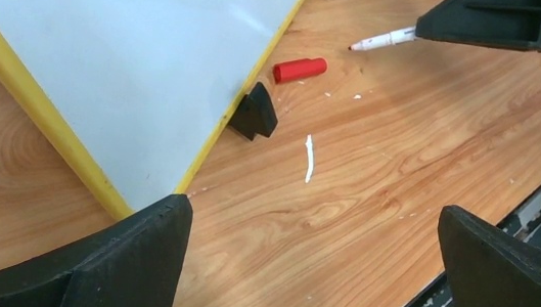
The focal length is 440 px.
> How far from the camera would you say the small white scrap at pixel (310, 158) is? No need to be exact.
0.28 m or so.
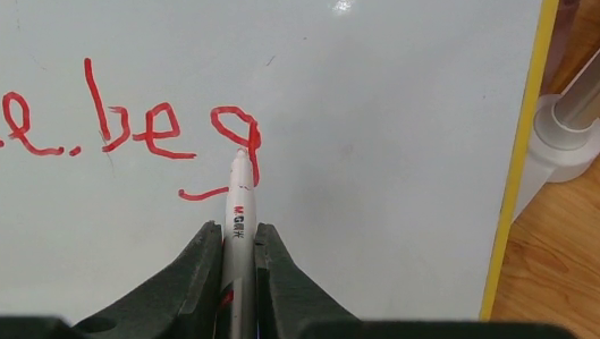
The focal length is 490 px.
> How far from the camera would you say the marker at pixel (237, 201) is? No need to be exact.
0.16 m or so.
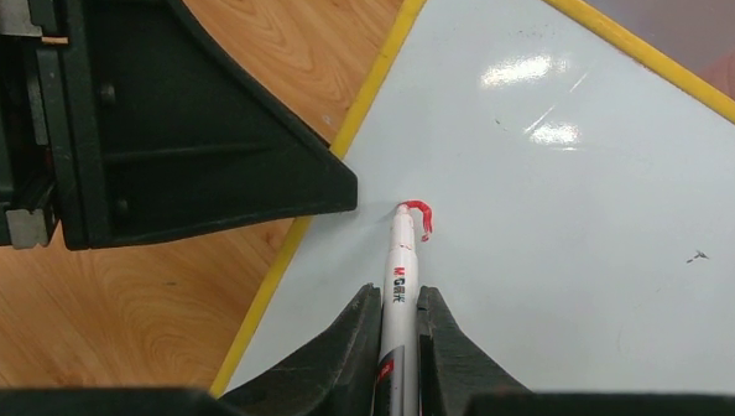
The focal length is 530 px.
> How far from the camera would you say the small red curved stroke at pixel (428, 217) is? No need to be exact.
0.19 m or so.
